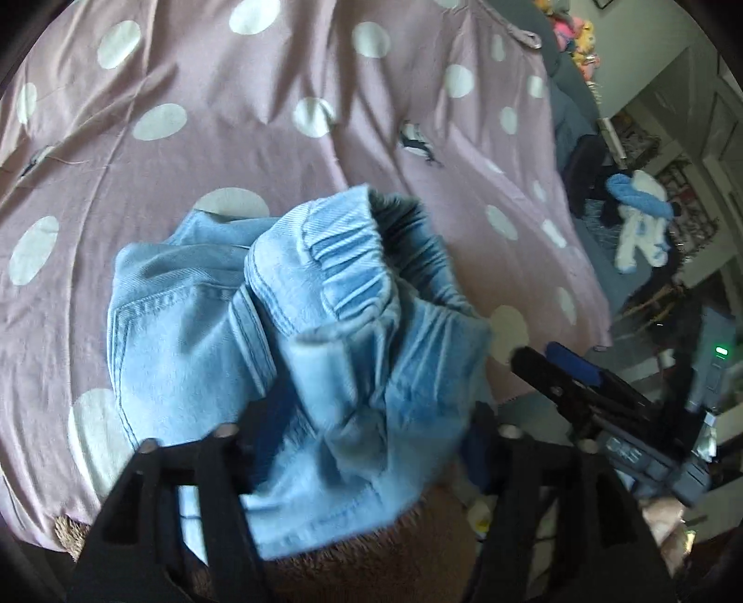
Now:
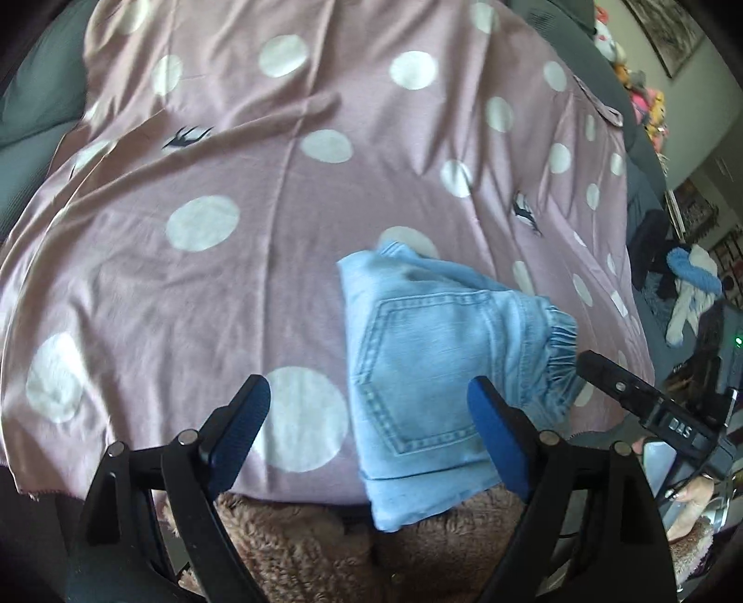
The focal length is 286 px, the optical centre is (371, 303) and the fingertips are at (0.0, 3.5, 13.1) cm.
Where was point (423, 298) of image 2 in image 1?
[165, 295]
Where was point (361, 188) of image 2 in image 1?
[186, 157]
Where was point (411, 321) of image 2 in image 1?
[150, 329]
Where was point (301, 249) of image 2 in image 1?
[103, 251]
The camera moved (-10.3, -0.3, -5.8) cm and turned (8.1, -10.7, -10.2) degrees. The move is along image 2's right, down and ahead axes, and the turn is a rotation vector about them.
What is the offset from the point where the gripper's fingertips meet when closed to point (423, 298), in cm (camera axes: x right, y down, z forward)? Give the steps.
In image 1: (165, 295)
Lens distortion: too large to triangulate
Depth by eye ≈ 18.5 cm
Right of the camera = (x − centre x) × depth / focal length = (423 − 371) × 18.5 / 286 = 3.4 cm
Down from the camera = (y − centre y) × depth / focal length = (298 − 303) × 18.5 / 286 = -0.3 cm
Offset = (right, down, depth) − fingertips = (3.4, -0.3, 18.5) − (0.0, 3.5, 13.1) = (3.4, -3.8, 5.4) cm
Between the fingers? no
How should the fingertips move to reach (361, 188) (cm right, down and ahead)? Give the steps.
In image 1: (186, 157)
Lens distortion: too large to triangulate
Depth by eye ≈ 31.2 cm
Right of the camera ≈ -1.1 cm
Down from the camera ≈ -13.4 cm
Offset = (right, down, depth) − fingertips = (-1.1, -13.4, 31.2) − (0.0, 3.5, 13.1) = (-1.1, -16.9, 18.1) cm
Between the fingers? no
